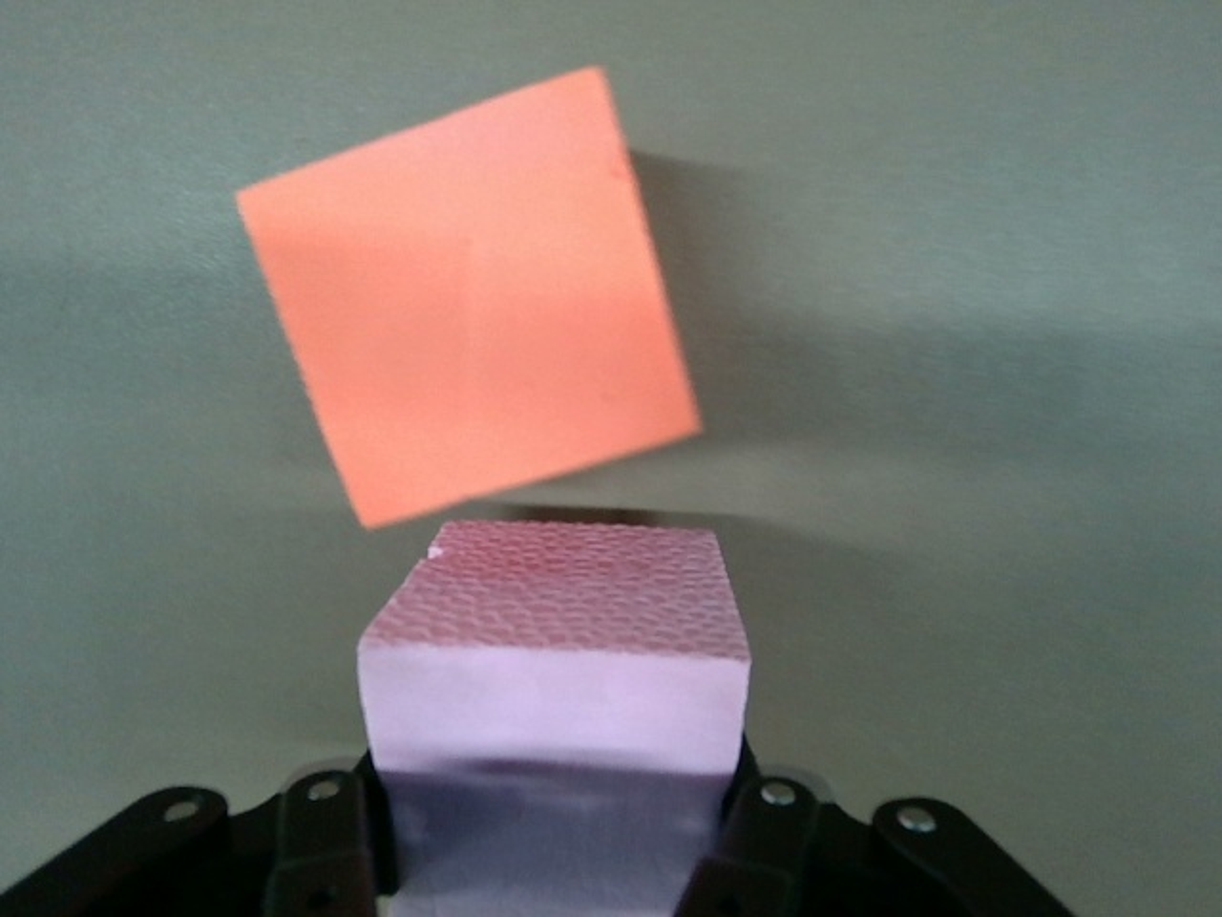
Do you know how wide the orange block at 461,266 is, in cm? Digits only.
6.1
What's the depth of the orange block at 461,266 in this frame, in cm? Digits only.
11.8
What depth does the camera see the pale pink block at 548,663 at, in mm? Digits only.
113
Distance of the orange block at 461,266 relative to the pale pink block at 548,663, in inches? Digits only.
2.5
